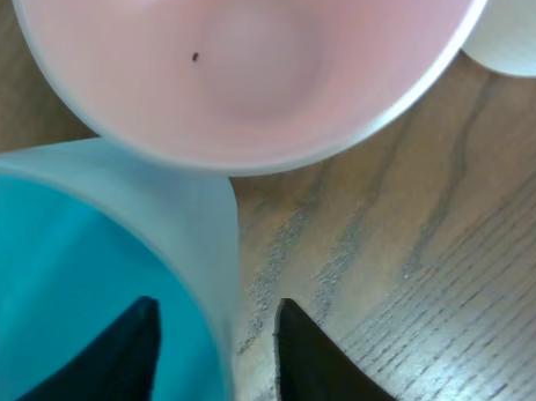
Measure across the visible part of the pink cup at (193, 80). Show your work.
Real span ≈ 6.4 cm
Edges: (50, 80), (433, 80)
Span in the image = 433 - 50 = 383 px
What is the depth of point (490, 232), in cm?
13.3
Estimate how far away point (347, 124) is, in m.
0.062
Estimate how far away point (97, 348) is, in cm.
6.6
